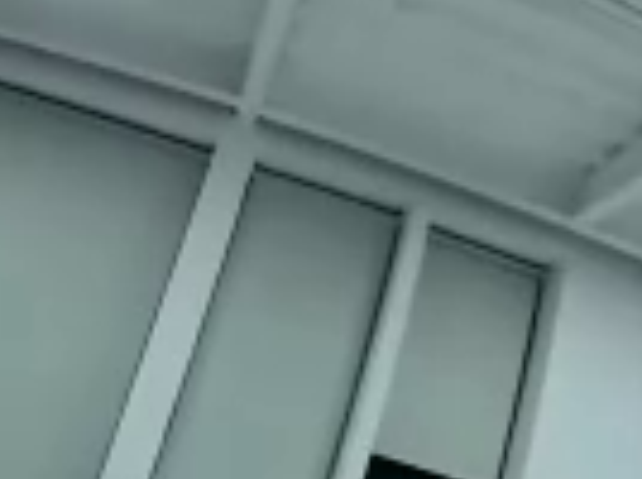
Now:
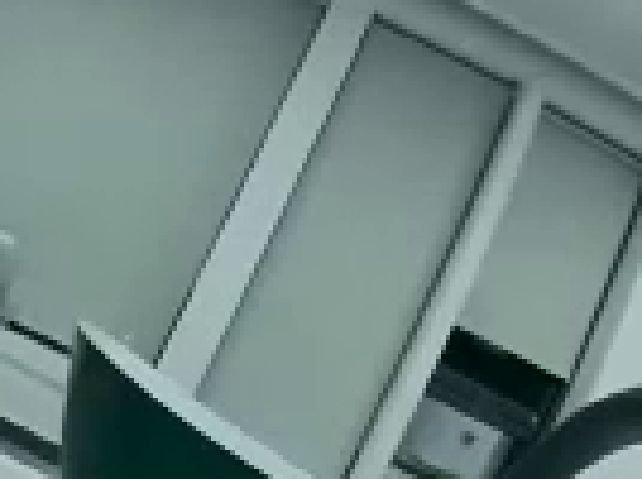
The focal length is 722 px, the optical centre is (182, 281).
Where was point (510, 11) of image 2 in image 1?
[383, 145]
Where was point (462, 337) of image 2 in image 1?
[382, 464]
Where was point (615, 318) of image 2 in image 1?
[531, 421]
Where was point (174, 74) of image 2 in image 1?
[68, 243]
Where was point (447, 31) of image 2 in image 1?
[327, 170]
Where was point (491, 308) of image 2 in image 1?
[406, 432]
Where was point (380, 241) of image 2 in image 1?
[288, 384]
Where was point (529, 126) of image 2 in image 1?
[418, 250]
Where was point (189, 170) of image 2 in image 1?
[91, 336]
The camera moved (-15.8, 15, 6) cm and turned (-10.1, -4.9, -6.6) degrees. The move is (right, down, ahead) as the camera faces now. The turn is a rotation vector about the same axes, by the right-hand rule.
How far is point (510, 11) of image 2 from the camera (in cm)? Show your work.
Same point in image 1: (383, 145)
Lens distortion: too large to triangulate
Estimated depth ≈ 306.2 cm
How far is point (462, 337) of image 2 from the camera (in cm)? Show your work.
Same point in image 1: (382, 464)
Lens distortion: too large to triangulate
Estimated depth ≈ 336.1 cm
